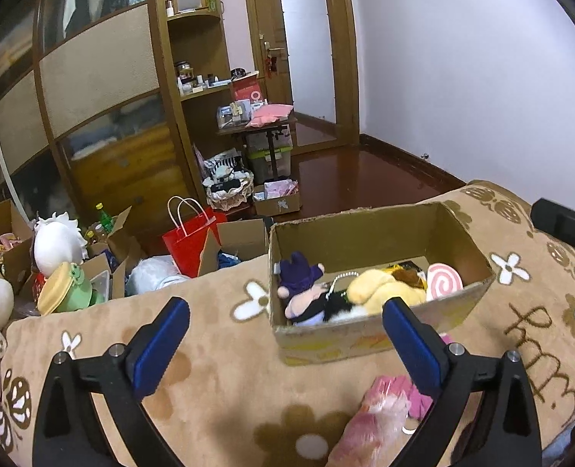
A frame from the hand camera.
| closer one (the spot at pixel (204, 260), the spot at pixel (424, 151)) | the spot at pixel (204, 260) |
| closer one (the spot at pixel (459, 92), the spot at pixel (262, 332)) | the spot at pixel (262, 332) |
| closer one (the spot at pixel (286, 374), the spot at pixel (182, 126)) | the spot at pixel (286, 374) |
| the spot at pixel (251, 44) distance from viewpoint | 1251 mm |
| Distance (the spot at pixel (459, 92), the spot at pixel (424, 151)) | 560 mm |
| Euclidean distance the spot at pixel (204, 260) to the spot at pixel (251, 44) | 1518 mm |
